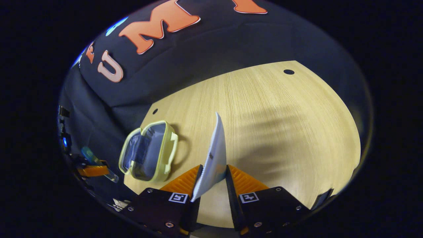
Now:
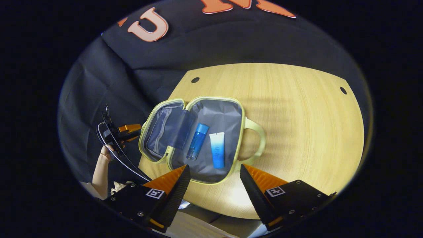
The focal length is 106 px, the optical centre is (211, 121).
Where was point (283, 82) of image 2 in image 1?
[221, 88]
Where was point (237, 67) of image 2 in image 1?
[185, 90]
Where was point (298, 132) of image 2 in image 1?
[237, 128]
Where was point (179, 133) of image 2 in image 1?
[137, 152]
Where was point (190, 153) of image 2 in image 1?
[145, 167]
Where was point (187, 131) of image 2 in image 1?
[144, 150]
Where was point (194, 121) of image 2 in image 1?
[149, 143]
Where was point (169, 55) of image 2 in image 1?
[132, 93]
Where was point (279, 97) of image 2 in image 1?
[215, 103]
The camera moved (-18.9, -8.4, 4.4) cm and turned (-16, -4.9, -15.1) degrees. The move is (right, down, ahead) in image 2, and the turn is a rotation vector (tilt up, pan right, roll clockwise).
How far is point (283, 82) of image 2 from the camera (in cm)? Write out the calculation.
Match in image 1: (221, 88)
Lens distortion: too large to triangulate
Depth by eye ≈ 38.6 cm
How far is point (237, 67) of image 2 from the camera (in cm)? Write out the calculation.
Match in image 1: (185, 90)
Lens distortion: too large to triangulate
Depth by eye ≈ 55.0 cm
